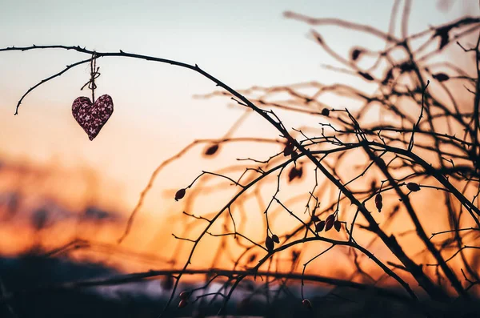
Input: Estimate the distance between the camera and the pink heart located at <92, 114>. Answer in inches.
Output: 38.9 inches
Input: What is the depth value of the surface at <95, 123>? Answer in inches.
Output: 39.1 inches
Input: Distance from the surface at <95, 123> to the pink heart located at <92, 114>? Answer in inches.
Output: 0.6 inches
